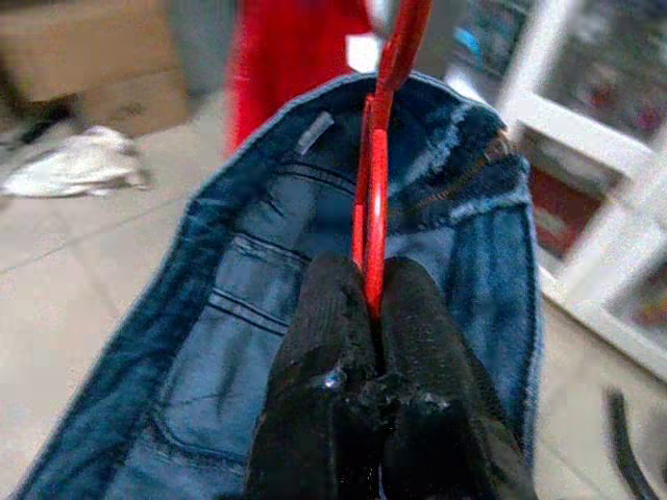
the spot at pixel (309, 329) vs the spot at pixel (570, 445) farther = spot at pixel (570, 445)
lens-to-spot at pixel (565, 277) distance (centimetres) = 94.1
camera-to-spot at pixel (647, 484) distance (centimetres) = 79.5
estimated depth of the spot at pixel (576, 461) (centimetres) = 82.0
